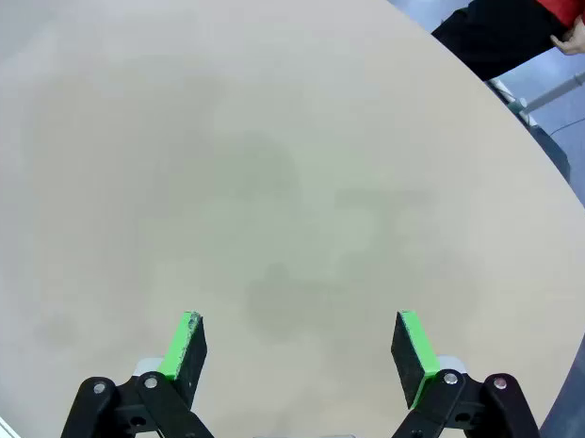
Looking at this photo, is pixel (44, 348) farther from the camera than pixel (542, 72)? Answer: No.
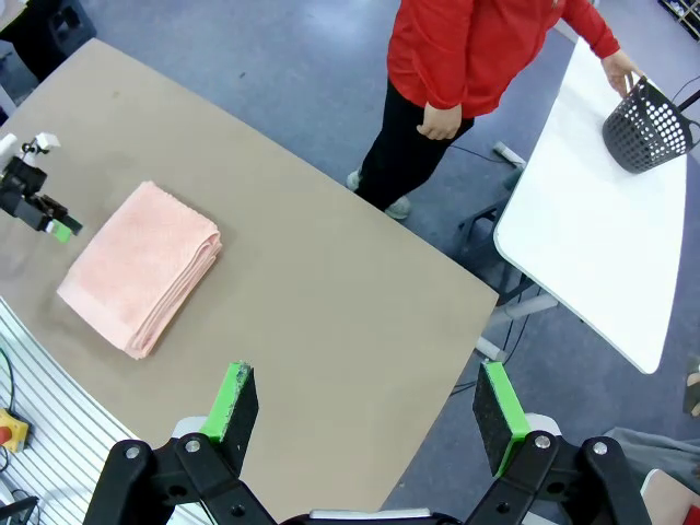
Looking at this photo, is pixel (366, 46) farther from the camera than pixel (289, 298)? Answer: Yes.
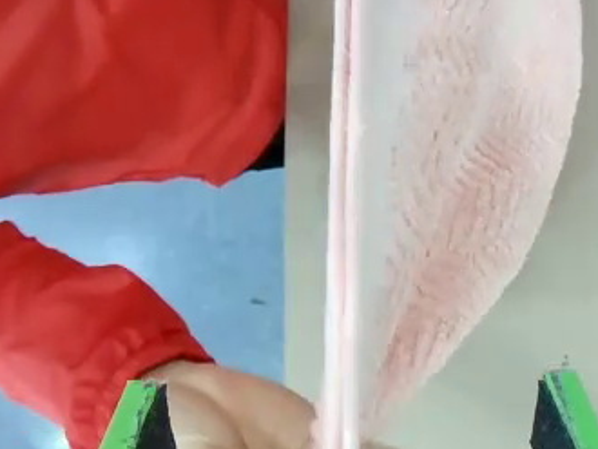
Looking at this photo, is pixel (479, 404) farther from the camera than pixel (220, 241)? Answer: No.
